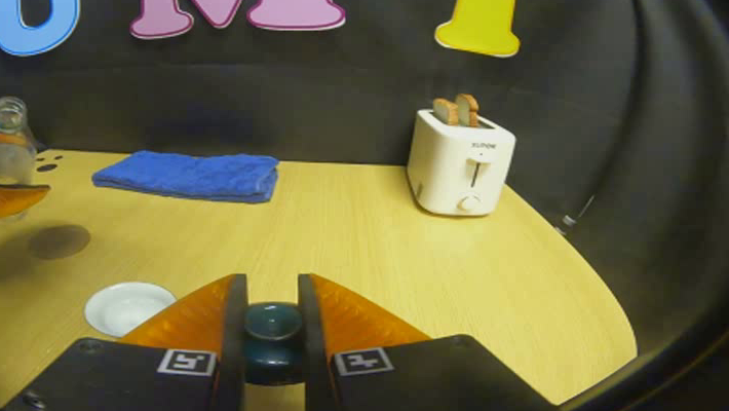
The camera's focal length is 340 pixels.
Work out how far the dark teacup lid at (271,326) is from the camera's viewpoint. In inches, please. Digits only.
4.3

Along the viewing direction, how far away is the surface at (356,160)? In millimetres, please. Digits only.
668

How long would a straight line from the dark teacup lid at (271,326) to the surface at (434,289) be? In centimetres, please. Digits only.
28.3

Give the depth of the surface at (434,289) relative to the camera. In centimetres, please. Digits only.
36.2

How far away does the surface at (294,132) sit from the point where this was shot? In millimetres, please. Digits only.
600

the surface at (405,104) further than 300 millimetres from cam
Yes

